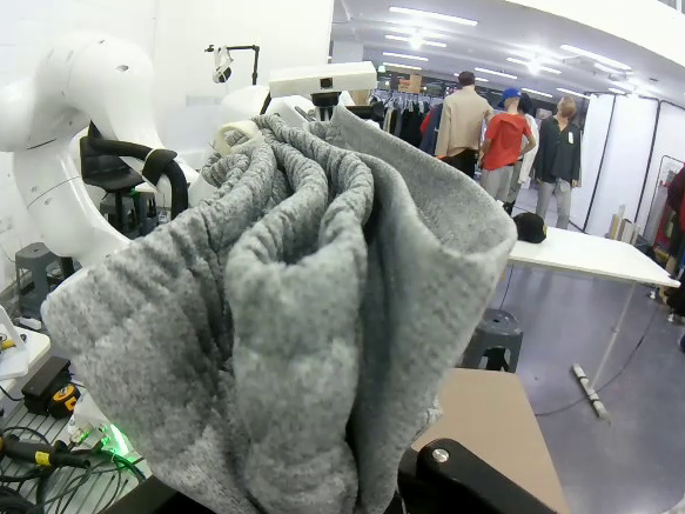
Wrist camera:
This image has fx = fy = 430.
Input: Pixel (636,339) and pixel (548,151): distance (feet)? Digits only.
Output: 7.0
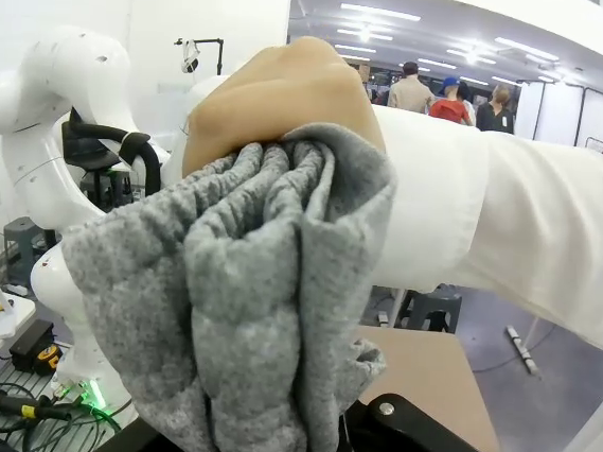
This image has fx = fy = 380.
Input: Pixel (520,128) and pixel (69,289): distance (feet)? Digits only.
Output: 21.2
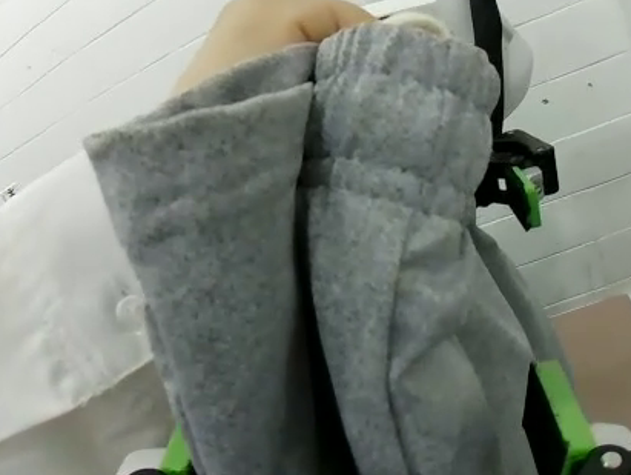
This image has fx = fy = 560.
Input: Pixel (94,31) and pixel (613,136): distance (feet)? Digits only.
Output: 5.9
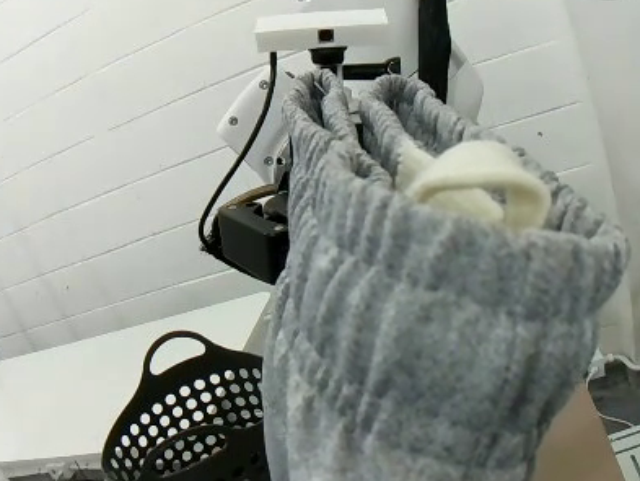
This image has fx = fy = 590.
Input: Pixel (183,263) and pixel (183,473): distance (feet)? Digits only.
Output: 4.6
